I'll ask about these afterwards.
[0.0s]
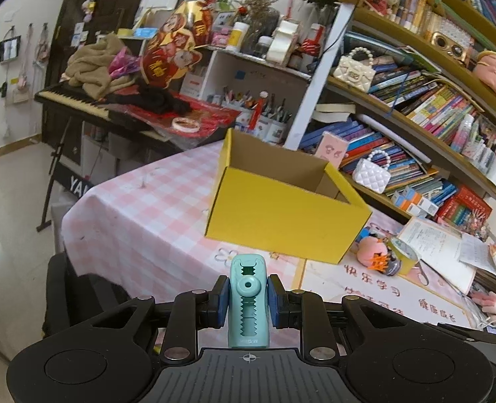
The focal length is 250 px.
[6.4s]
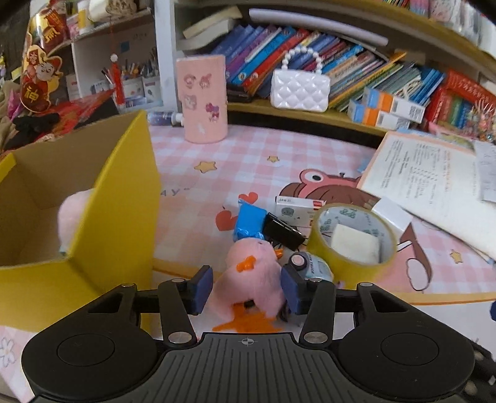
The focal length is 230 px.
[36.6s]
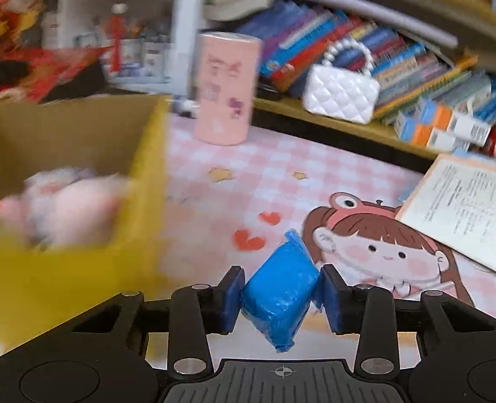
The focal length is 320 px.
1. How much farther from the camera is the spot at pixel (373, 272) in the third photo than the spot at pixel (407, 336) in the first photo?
25.3 centimetres
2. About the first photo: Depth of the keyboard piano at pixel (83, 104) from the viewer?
73.7 centimetres
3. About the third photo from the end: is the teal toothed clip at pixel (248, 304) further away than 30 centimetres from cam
no
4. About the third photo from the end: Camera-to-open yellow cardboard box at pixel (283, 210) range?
35.3 centimetres
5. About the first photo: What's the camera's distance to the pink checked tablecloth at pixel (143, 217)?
36.1 centimetres
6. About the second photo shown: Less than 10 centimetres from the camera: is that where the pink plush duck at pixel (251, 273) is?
no
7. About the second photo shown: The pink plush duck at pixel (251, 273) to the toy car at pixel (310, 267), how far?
5.3 centimetres
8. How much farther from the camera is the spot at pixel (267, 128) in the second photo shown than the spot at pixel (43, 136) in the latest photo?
17.5 centimetres
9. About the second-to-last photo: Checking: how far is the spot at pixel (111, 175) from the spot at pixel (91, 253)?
6.4 centimetres
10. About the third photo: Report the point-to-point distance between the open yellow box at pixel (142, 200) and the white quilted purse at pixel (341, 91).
44.6 centimetres
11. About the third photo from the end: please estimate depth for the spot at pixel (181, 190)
46.2 centimetres
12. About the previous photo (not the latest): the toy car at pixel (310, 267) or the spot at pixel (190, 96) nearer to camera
the toy car at pixel (310, 267)
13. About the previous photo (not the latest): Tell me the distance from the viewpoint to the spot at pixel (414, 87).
39.1 centimetres
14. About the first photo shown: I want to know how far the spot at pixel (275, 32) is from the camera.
63.9 centimetres
